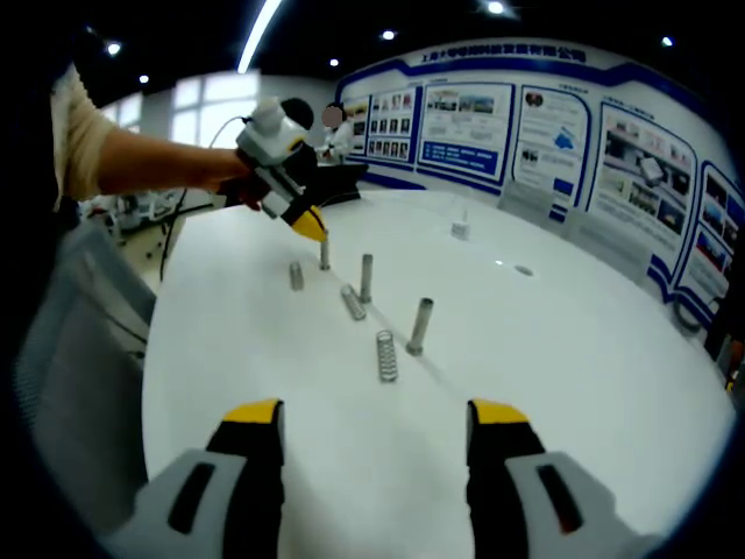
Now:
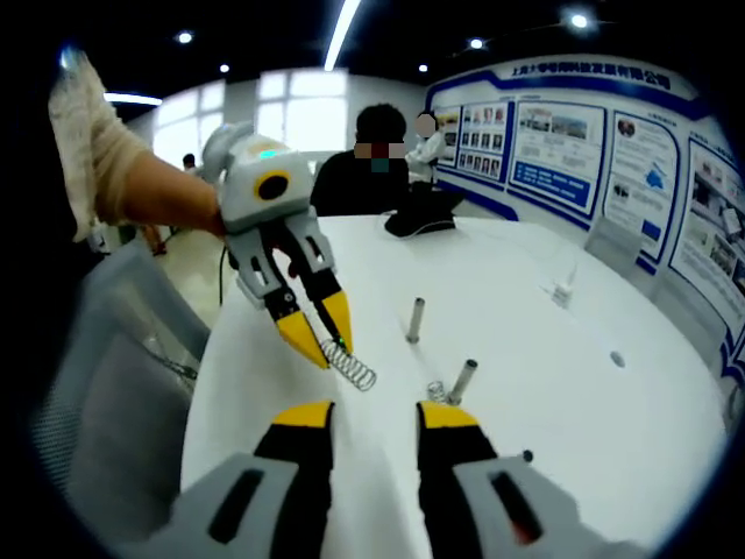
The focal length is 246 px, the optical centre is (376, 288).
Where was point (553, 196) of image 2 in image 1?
[462, 168]
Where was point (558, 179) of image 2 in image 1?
[466, 153]
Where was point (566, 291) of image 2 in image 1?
[462, 226]
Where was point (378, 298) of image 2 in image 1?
[294, 248]
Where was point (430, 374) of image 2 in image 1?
[342, 286]
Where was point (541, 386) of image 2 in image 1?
[445, 286]
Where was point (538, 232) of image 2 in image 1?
[441, 194]
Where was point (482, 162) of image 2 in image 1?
[391, 146]
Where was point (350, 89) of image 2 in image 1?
[262, 89]
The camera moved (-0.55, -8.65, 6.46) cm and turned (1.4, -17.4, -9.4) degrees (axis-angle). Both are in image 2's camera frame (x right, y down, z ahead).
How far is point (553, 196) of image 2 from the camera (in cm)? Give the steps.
Match in image 1: (462, 168)
Lens distortion: too large to triangulate
Depth by eye ~ 180.6 cm
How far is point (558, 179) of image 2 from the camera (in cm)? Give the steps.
Match in image 1: (466, 153)
Lens distortion: too large to triangulate
Depth by eye ~ 169.5 cm
